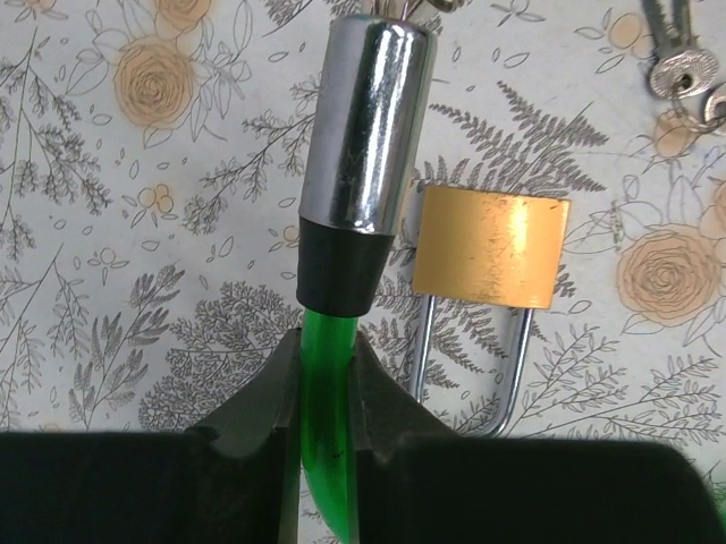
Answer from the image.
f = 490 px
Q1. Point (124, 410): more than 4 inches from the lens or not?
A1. yep

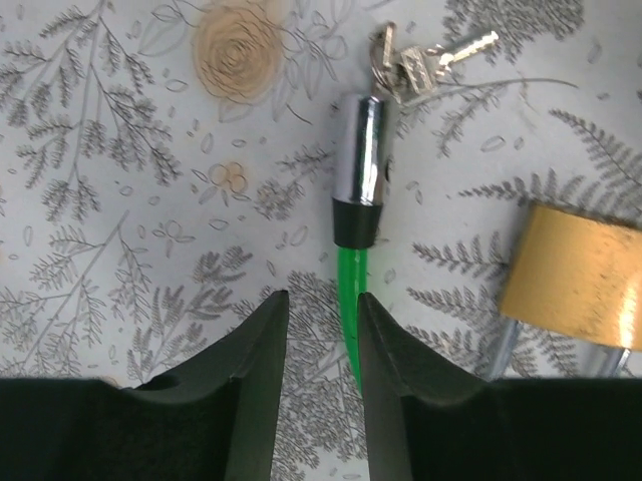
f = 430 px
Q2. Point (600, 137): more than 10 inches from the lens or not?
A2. nope

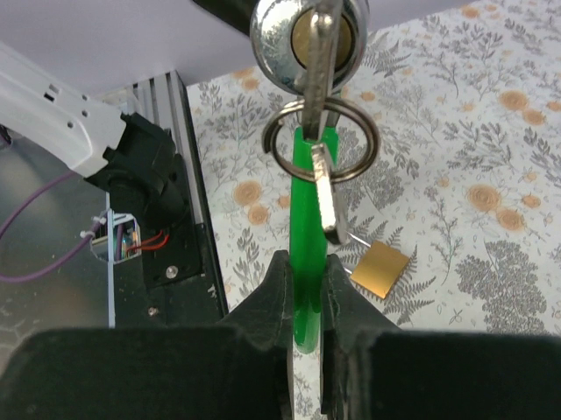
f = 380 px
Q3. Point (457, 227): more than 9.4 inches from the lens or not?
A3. yep

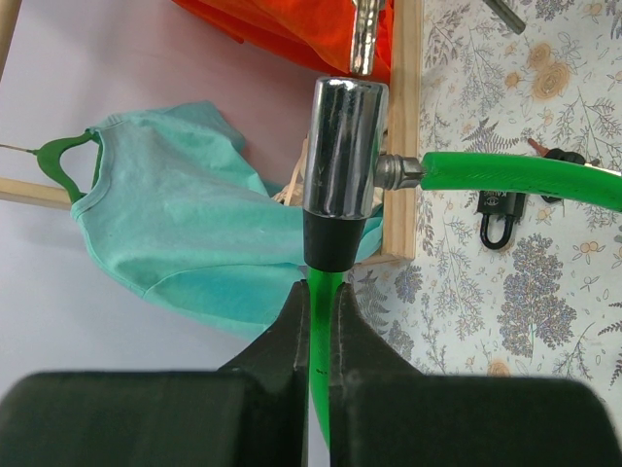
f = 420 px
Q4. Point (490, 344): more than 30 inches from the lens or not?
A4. nope

